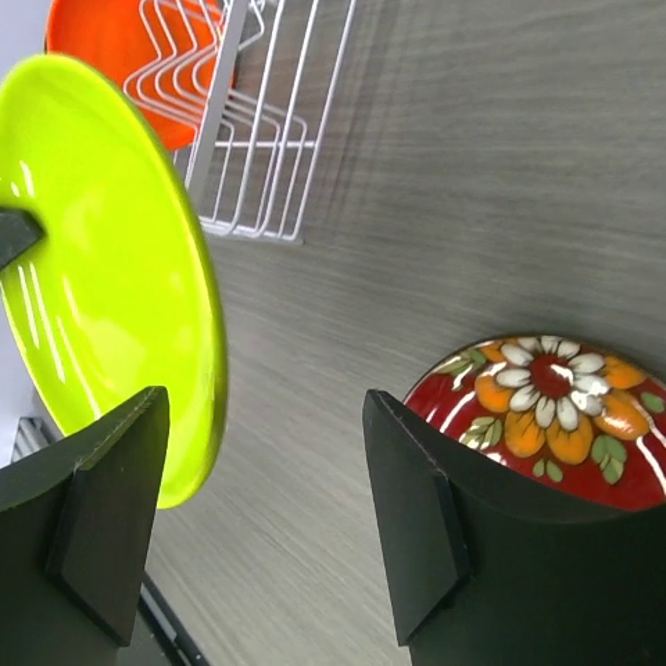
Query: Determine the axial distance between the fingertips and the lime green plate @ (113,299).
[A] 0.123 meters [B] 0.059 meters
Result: [B] 0.059 meters
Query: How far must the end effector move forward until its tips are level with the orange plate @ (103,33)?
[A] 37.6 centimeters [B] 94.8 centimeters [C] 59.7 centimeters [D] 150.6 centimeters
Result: [A] 37.6 centimeters
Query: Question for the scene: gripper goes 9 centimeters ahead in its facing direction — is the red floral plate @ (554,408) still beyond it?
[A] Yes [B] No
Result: [B] No
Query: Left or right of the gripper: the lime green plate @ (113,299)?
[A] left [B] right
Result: [A] left
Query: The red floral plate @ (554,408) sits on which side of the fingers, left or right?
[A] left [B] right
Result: [B] right
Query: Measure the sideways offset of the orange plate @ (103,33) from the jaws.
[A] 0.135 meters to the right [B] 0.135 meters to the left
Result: [B] 0.135 meters to the left
